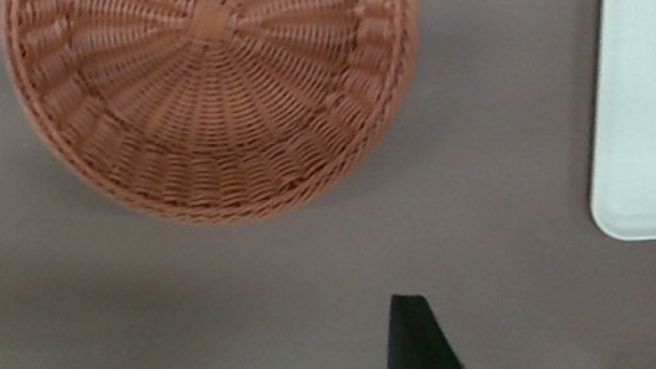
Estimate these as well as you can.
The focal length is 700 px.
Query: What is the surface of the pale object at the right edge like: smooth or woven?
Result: The pale object at the right edge looks smooth.
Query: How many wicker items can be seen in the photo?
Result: There is one wicker item in the photo.
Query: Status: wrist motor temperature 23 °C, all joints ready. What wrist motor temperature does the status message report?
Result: The status message reports a wrist motor temperature of 23 °C.
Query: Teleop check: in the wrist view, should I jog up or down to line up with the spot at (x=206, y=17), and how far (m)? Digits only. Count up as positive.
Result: 0.039
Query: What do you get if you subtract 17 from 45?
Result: Subtracting 17 from 45 gives 28.
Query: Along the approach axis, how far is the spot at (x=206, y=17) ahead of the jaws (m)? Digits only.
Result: 0.379
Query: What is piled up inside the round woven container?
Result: Nothing is piled up inside it; the round woven container is empty.
